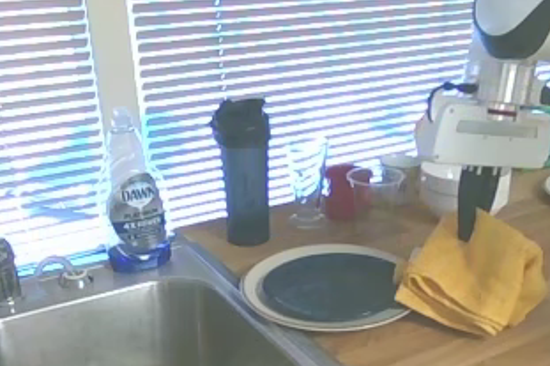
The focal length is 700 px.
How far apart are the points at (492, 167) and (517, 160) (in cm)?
3.6
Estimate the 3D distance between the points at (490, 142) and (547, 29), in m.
0.190
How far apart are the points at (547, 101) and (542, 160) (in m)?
0.080
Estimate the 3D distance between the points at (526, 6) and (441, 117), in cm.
16.7
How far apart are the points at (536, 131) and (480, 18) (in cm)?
23.2
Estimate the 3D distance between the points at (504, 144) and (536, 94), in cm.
6.9
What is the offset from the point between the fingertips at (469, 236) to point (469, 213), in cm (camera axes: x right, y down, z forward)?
-0.6, -2.9, -2.2
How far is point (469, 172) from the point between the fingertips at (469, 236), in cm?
8.9
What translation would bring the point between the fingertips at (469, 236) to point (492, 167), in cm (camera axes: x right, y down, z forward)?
2.2, -8.7, -2.9
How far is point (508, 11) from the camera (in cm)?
70.8
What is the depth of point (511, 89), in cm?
83.9
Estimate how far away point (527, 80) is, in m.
0.844
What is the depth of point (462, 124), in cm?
85.2
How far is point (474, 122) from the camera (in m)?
0.860
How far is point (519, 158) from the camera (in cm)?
90.7
